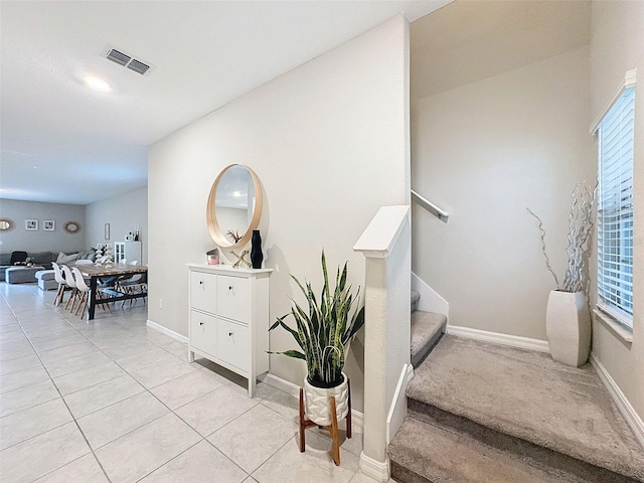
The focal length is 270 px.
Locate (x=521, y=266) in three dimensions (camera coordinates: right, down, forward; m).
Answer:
(1.58, 0.20, 2.14)

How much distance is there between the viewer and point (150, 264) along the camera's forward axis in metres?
3.62

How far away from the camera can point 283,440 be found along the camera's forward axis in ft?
5.18

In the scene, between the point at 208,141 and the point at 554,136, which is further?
the point at 208,141

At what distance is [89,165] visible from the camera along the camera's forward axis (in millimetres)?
4707

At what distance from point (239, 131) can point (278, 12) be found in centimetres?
107

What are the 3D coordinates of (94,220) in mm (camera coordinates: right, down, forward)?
(-7968, -721, 9430)

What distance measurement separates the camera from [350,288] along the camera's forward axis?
1702 millimetres

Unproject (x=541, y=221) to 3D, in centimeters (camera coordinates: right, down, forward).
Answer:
(168, -15, 206)

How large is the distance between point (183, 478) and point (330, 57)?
2.59 metres

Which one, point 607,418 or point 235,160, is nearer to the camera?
point 607,418

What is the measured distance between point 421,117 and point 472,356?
2.12m

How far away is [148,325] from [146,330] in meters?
0.17

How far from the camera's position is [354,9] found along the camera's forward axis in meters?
1.53

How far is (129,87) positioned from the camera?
230 cm

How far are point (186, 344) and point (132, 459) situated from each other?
1.68 meters

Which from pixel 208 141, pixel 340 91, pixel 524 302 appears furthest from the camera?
pixel 208 141

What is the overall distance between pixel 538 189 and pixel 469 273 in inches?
32.4

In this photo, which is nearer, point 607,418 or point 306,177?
point 607,418

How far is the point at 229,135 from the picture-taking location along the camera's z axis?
254 centimetres

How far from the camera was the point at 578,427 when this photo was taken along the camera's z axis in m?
1.20

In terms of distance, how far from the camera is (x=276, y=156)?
2.16 meters

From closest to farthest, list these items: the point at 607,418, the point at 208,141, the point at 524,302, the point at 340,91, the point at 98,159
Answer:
the point at 607,418
the point at 340,91
the point at 524,302
the point at 208,141
the point at 98,159
